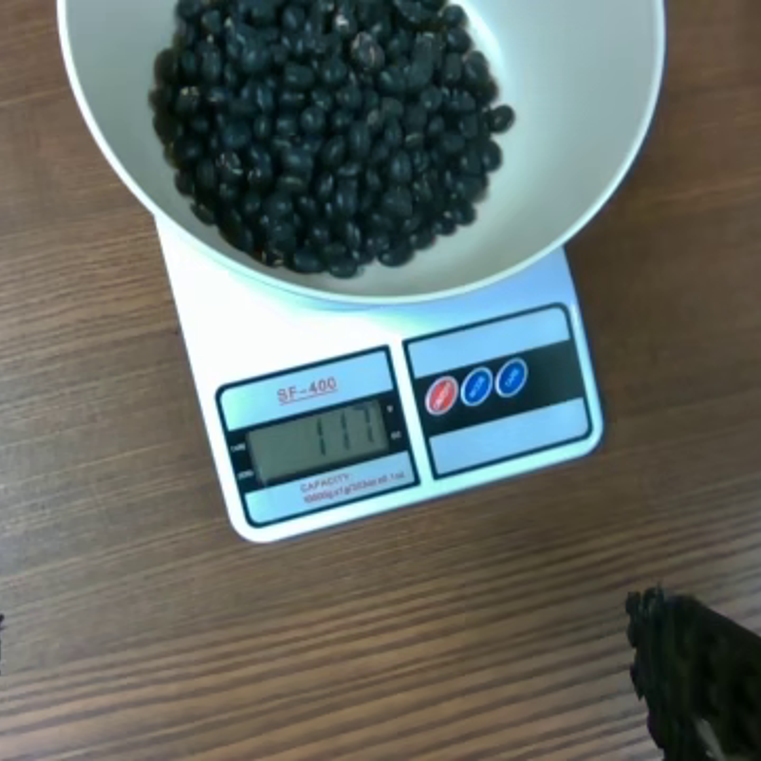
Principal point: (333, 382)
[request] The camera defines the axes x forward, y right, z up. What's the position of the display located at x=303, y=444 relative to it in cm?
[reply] (26.0, -1.1, -2.4)
